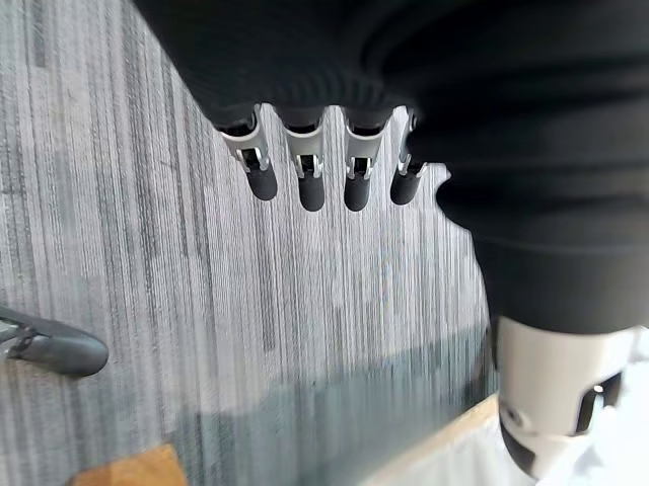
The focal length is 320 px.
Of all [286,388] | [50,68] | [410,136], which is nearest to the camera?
[410,136]

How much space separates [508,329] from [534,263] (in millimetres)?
18

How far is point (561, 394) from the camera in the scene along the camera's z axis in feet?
0.216

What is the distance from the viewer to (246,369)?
63.3 cm

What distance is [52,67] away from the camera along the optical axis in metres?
0.443

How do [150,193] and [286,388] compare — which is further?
[286,388]

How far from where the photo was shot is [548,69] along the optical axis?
4.4cm

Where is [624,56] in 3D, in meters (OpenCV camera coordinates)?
(0.038, -0.026, 0.040)

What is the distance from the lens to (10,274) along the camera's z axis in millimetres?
433

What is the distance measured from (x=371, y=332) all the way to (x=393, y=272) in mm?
173

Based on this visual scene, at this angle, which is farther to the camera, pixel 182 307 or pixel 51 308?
pixel 182 307

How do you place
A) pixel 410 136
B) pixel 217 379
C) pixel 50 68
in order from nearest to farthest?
pixel 410 136 → pixel 50 68 → pixel 217 379

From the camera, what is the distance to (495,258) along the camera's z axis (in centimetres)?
6.4

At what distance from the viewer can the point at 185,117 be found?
0.539 meters

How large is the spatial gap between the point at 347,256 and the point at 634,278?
0.714 metres

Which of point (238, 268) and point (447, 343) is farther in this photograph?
point (447, 343)

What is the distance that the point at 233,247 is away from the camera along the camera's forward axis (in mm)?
600

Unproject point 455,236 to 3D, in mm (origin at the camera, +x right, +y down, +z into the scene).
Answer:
(402, -79, 1025)

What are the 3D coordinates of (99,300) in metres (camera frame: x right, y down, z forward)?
(-0.356, 0.061, 0.490)

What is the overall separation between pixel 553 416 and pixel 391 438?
3.204ft

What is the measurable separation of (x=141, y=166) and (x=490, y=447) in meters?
0.736

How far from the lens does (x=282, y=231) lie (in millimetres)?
657

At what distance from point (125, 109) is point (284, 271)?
381 mm
